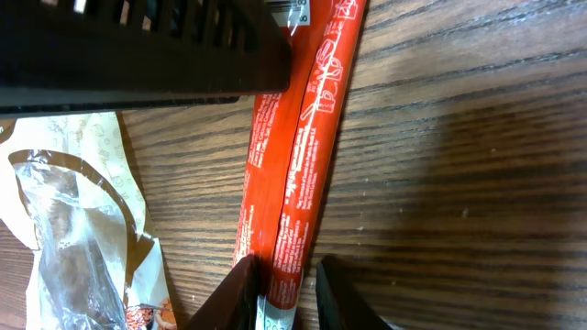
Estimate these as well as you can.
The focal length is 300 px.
Calculate the end-effector-frame translation, excluding approach, that aligns the gripper with the packet @ <296, 115>.
Options: 0.2 centimeters right / 4.8 centimeters up | 0.2 centimeters right / 4.8 centimeters down
-> 0.2 centimeters right / 4.8 centimeters up
How far is it from the fingertips to the white barcode label @ <292, 15>?
Options: 4.5 centimeters | 7.9 centimeters
-> 7.9 centimeters
Estimate how much forward motion is left before the fingertips come level with the packet @ <296, 115>.
Options: 1.1 centimeters | 2.3 centimeters
-> 1.1 centimeters
